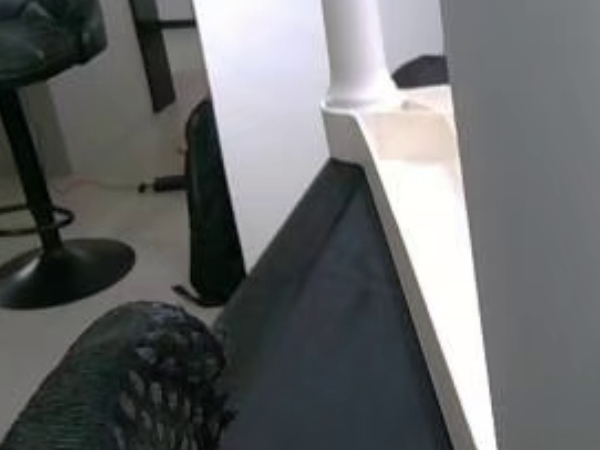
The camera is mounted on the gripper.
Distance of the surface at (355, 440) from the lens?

12 in

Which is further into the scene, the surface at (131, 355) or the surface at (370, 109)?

the surface at (370, 109)

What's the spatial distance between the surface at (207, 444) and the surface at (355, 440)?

9 in

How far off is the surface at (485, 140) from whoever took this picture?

4 in

